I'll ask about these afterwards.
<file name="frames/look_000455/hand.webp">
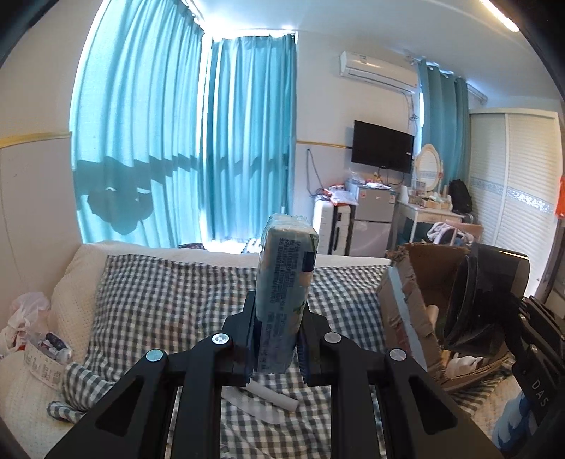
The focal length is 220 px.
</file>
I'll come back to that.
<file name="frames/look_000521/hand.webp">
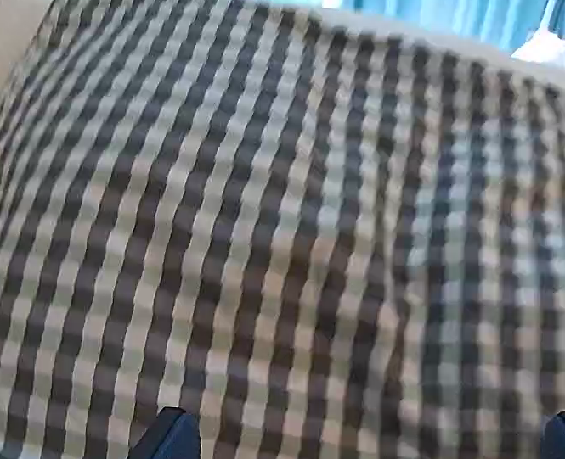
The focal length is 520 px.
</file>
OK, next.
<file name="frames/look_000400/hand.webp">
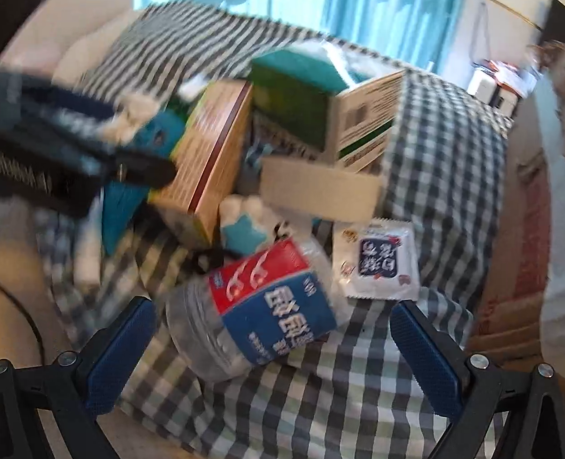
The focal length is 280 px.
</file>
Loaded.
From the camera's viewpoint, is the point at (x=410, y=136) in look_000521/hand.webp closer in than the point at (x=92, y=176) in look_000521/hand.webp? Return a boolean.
False

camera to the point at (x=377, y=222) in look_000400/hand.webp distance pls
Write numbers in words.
Two hundred eleven millimetres

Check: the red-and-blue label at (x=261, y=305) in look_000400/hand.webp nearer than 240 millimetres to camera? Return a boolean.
True

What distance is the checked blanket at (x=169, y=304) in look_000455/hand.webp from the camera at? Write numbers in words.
Four hundred sixteen millimetres

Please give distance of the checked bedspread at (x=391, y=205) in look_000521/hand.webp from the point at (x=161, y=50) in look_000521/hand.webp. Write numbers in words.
One hundred seventy-one millimetres

